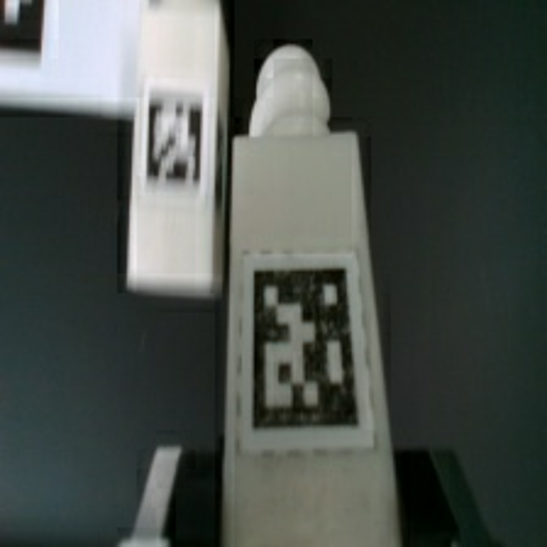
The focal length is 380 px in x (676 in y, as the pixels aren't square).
Say the depth of pixel <72, 216>. Use a full sentence. The scene depth at pixel <72, 216> is 0.173 meters.
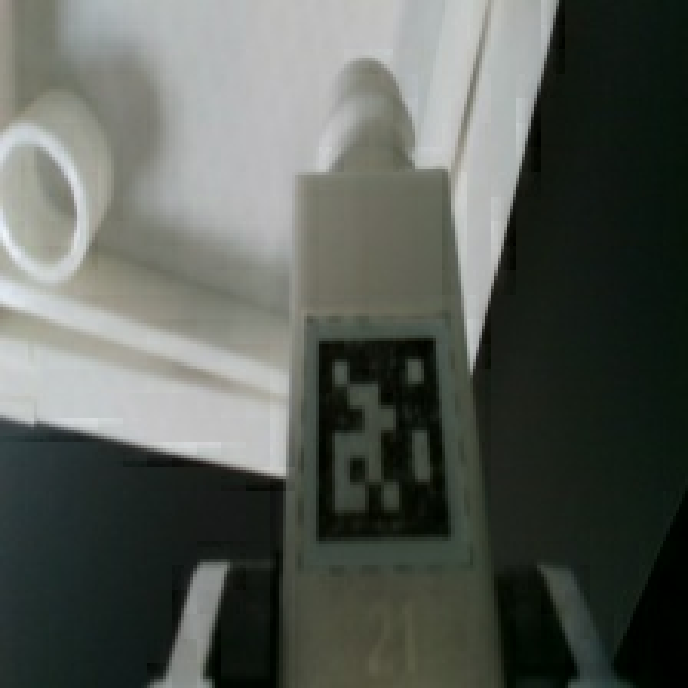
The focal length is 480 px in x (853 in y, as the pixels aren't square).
Say the depth of the round corner socket seen at <44, 185>. Use a full sentence. The scene depth at the round corner socket seen at <44, 185> is 0.180 meters.
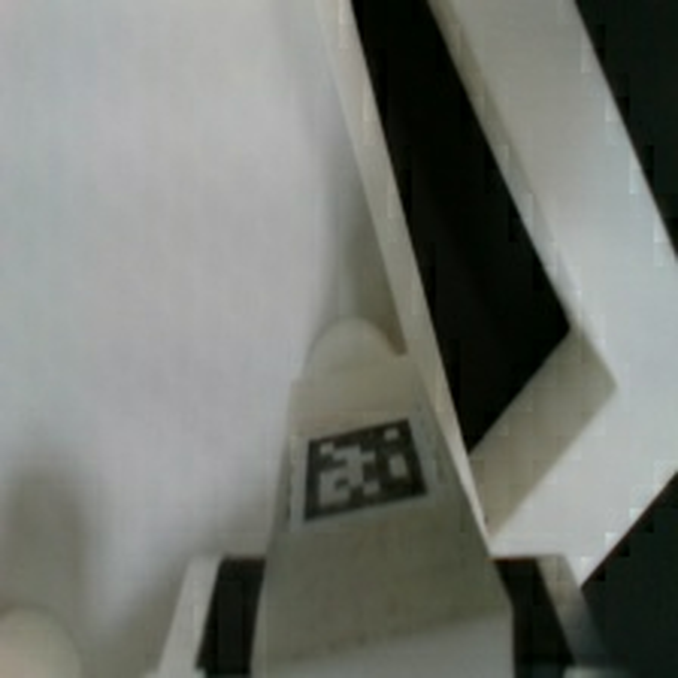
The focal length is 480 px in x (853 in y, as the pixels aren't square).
Say the depth of pixel <637, 625>. Use a full sentence. The scene depth at pixel <637, 625> is 0.153 meters.
